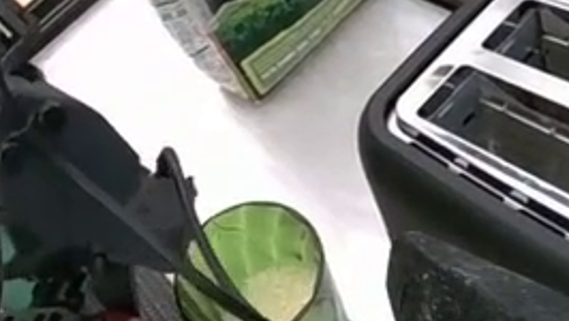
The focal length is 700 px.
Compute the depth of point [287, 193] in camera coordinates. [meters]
0.583 m
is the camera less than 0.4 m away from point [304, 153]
nope
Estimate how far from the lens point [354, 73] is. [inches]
25.1 in
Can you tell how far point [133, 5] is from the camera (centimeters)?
82.2 cm
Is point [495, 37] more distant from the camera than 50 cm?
nope
